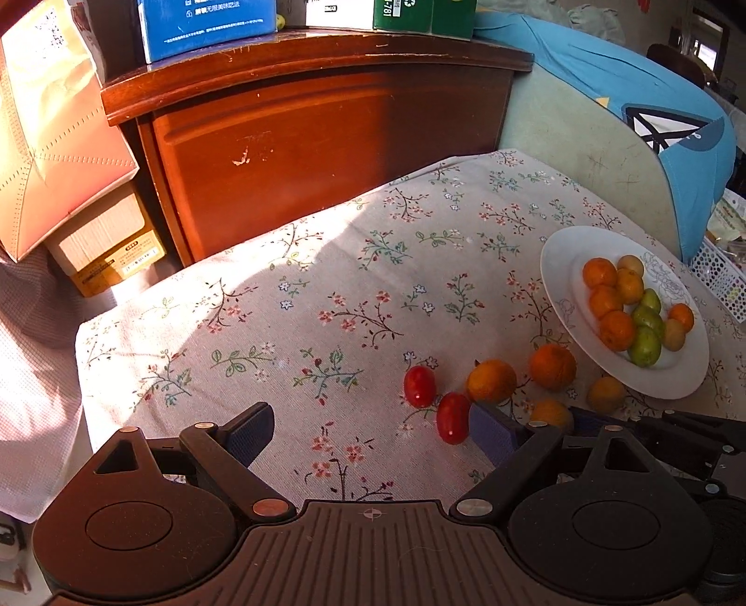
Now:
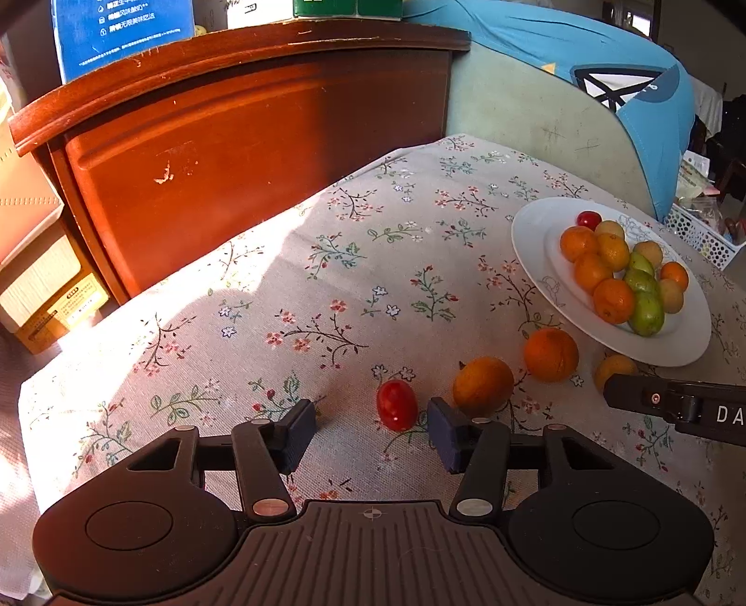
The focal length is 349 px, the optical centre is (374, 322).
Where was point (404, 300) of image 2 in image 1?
[439, 300]
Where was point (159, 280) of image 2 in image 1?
[224, 248]
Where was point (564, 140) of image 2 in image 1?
[607, 171]
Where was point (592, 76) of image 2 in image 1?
[642, 116]
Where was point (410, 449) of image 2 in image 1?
[424, 423]
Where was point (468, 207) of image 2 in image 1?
[508, 223]
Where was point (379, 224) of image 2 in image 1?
[427, 228]
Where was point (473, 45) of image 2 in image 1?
[535, 67]
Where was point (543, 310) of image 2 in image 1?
[556, 328]
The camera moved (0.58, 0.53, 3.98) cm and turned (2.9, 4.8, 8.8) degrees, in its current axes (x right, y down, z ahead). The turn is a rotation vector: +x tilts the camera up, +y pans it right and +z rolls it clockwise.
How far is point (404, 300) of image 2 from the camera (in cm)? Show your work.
Match in image 1: (439, 300)
Lens distortion: small
Corrected for the turn = (439, 300) rotated by (-2.9, -4.8, -8.8) degrees = (406, 310)
Shift in y = 310 - 300 = 10 px
Pixels from centre = 310 - 322 = -12 px
Depth = (focal length · move down - pixels from centre · move ahead) / shift = (349 · 0.53 - (-12) · 3.98) / 10 = (184.97 - (-47.76)) / 10 = 232.73 / 10 = 23.3 cm
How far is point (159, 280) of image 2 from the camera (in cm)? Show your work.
Match in image 1: (224, 248)
Lens distortion: too large to triangulate
Depth ≈ 24.6 cm
